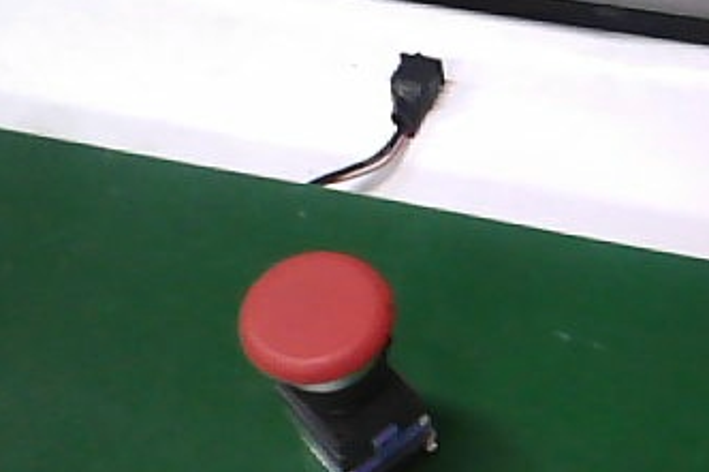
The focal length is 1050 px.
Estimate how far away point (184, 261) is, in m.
0.358
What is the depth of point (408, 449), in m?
0.300
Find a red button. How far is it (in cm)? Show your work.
Location: (317, 317)
Endpoints: (240, 319), (394, 319)
Size in pixels = 394 − 240 = 154 px
Actual size ≈ 3.6 cm
Depth = focal length × actual size ÷ size in pixels = 1050 × 3.6 ÷ 154 = 24.5 cm
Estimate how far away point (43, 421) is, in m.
0.329
